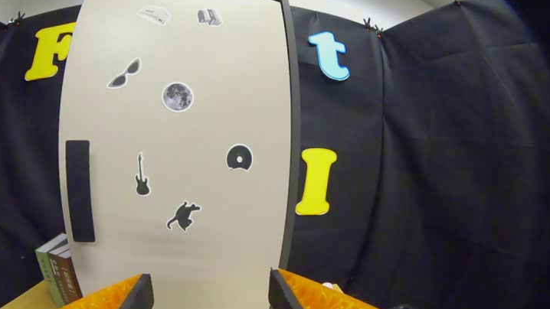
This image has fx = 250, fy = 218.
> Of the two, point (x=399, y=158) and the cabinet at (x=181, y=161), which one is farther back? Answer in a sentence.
Point (x=399, y=158) sits farther back.
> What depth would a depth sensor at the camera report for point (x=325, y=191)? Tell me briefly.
968 millimeters from the camera.
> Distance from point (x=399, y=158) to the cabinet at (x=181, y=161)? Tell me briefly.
roughly 1004 millimeters
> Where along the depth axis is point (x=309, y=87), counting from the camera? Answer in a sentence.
It's about 952 millimeters away.
